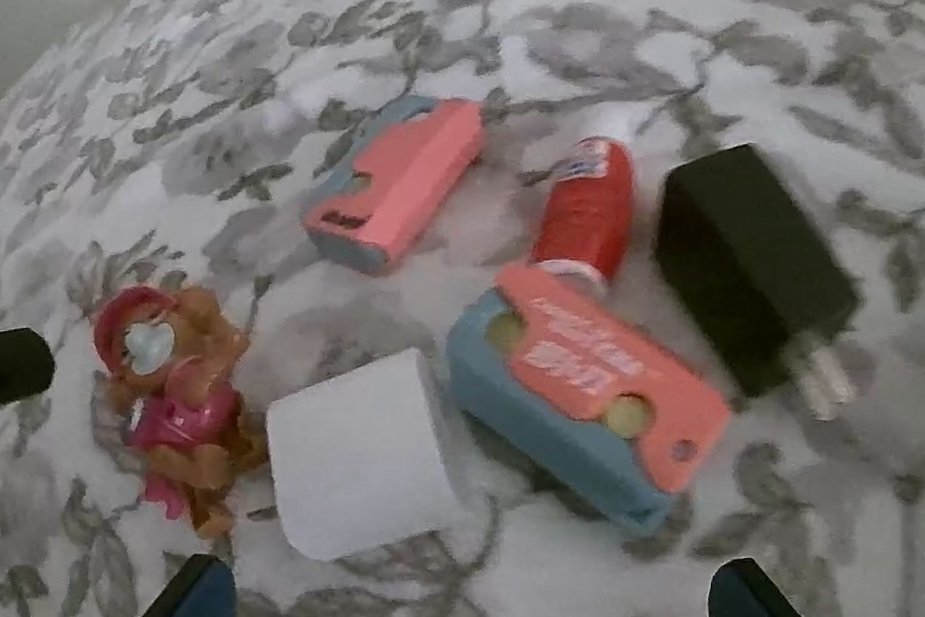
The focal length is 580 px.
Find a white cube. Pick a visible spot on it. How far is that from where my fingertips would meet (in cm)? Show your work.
Where the fingertips would meet: at (472, 550), depth ≈ 12.9 cm
White cube: at (363, 466), depth ≈ 12.7 cm
Forward = object depth - fingertip depth = 12.7 - 12.9 = -0.2 cm
Right of the fingertips ≈ -2.4 cm
Down from the fingertips ≈ -2.0 cm
Distance = √(forward² + right² + down²) = √((-0.2)² + (-2.4)² + (-2.0)²) = 3.1 cm
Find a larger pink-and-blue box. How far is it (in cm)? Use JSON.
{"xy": [587, 401], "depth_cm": 12.7}
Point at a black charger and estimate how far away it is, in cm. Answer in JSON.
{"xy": [752, 266], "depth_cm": 11.3}
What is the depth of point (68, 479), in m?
0.18
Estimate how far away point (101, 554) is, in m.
0.16
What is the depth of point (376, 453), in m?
0.13
